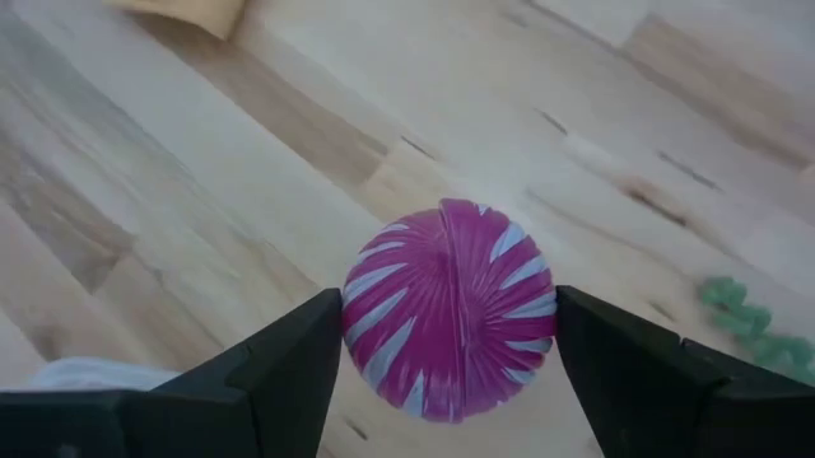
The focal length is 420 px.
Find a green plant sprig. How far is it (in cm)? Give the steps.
Position in the image: (746, 323)
Edges: (744, 350), (772, 317)
Apparent span = sqrt((772 - 744)^2 + (350 - 317)^2) = 43 px
Real span ≈ 1.6 cm
Distance from the camera = focal length * real span / apparent span = 420 * 1.6 / 43 = 15.6 cm
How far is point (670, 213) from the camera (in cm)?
17.8
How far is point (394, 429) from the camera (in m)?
0.186
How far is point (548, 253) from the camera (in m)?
0.185
